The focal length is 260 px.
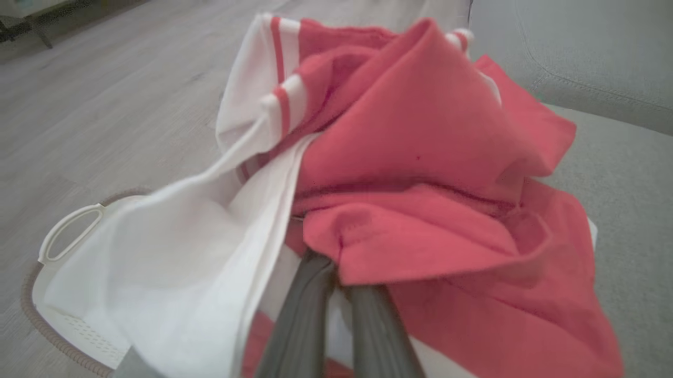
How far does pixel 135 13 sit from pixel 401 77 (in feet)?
6.279

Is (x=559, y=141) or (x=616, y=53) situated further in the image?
(x=616, y=53)

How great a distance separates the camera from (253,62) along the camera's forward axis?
0.123m

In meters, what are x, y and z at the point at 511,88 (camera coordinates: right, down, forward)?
(0.124, -0.080, 0.177)

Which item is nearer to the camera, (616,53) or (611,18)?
(616,53)

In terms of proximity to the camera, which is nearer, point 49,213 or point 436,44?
point 436,44

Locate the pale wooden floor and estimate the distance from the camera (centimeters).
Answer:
[104, 104], 84.1 centimeters

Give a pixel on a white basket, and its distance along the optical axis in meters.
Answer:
(68, 235), 0.404 meters

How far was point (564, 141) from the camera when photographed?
0.462 feet

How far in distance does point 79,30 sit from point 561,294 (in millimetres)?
1978

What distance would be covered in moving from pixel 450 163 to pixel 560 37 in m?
0.536

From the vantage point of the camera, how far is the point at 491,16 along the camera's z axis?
0.644m

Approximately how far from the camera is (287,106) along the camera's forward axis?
77 mm

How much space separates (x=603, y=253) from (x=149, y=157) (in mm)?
895

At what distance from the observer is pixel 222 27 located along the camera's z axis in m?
1.209

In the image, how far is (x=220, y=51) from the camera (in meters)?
1.063

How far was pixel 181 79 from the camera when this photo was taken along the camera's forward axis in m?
0.934

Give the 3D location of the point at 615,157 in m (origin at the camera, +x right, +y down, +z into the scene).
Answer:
(0.231, -0.036, 0.201)

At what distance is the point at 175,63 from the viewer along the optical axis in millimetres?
1004
